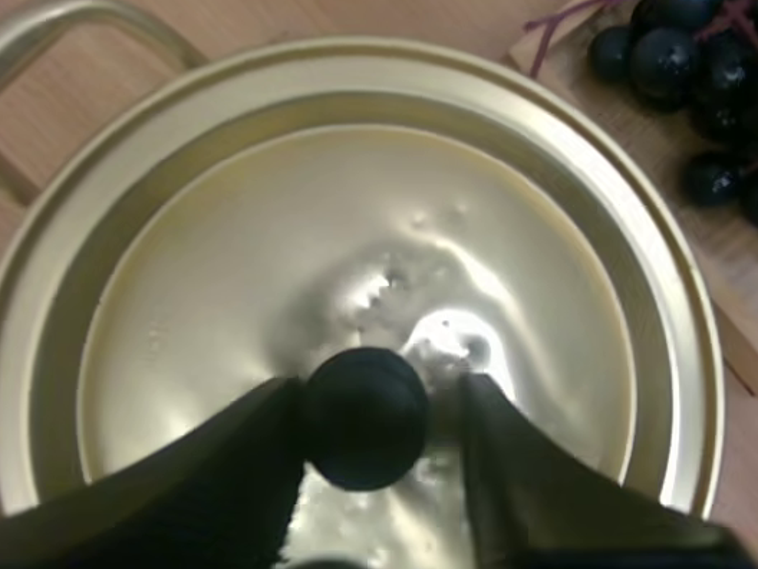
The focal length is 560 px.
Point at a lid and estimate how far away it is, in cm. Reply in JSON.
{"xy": [307, 201], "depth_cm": 13.7}
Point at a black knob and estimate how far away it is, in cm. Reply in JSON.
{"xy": [365, 404], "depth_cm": 12.1}
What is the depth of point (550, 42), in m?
0.191
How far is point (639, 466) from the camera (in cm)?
13.7
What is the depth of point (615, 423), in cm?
13.6
